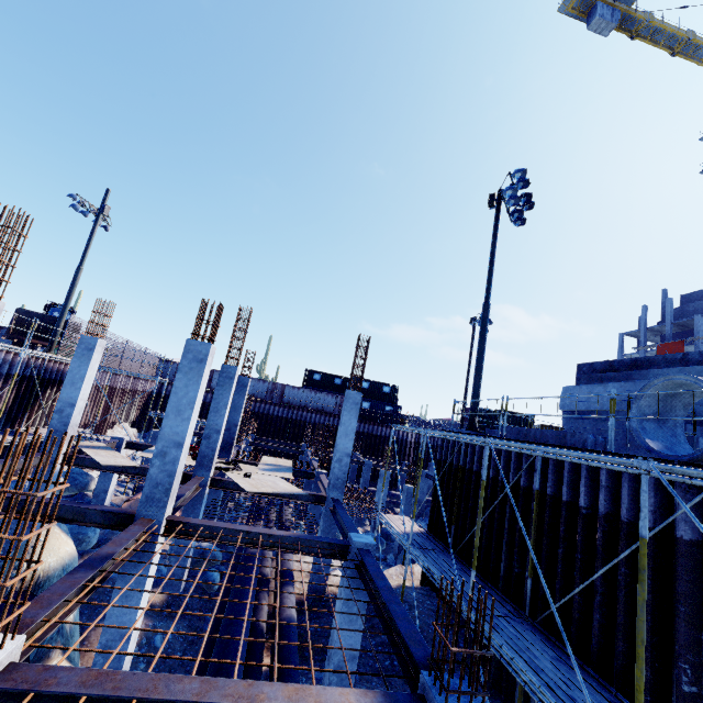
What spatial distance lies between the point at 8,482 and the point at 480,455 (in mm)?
11819

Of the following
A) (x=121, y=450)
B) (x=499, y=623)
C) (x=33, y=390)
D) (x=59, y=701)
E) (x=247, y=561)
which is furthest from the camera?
(x=33, y=390)

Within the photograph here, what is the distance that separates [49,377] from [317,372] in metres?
29.4

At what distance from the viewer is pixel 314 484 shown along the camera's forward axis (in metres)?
18.2

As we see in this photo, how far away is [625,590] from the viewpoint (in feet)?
21.2

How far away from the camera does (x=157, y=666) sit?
32.7 ft

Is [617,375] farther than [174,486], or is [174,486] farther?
[617,375]

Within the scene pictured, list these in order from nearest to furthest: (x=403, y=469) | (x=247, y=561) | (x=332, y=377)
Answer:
(x=247, y=561) → (x=403, y=469) → (x=332, y=377)

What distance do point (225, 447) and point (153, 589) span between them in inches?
249

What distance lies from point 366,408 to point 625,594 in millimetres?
35492

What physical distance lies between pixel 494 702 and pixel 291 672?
5.13m

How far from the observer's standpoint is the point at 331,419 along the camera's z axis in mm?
38312

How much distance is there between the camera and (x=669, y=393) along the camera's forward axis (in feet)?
24.5

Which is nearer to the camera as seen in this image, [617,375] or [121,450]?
[617,375]

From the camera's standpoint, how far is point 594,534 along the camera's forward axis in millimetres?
7426

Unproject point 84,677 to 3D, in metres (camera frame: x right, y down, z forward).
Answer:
(-2.65, 3.23, 3.48)

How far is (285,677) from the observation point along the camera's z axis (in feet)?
25.0

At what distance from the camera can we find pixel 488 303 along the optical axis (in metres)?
15.4

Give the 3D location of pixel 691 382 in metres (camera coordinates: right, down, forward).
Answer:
(6.66, 0.61, 6.89)

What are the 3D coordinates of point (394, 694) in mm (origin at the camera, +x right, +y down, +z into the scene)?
(500, 3956, 4051)

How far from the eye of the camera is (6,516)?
12.2ft

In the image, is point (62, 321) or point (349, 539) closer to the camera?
point (349, 539)

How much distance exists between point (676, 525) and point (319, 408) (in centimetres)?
3611
